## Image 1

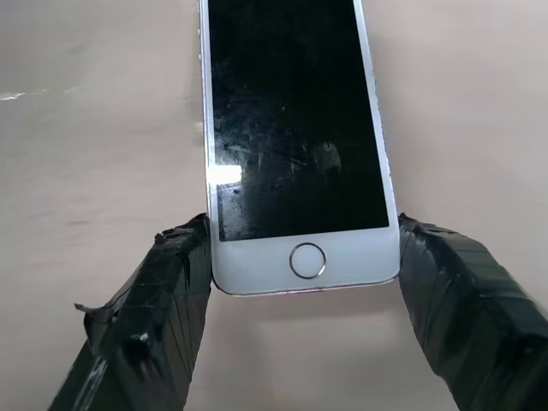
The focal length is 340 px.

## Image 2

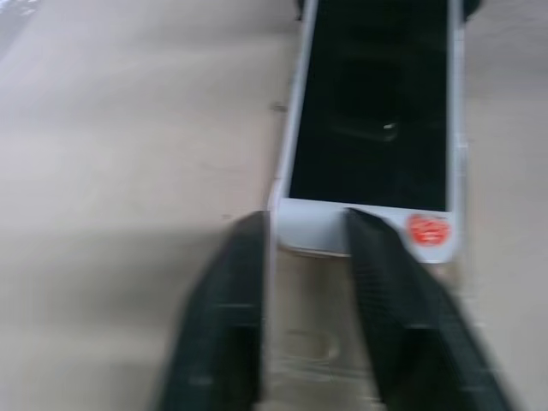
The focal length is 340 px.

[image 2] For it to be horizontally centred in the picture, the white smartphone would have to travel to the left.
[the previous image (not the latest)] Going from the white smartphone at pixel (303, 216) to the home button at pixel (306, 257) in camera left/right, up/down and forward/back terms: 0.1 cm to the right, 1.1 cm down and 0.2 cm back.
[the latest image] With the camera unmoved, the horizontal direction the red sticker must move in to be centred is left.
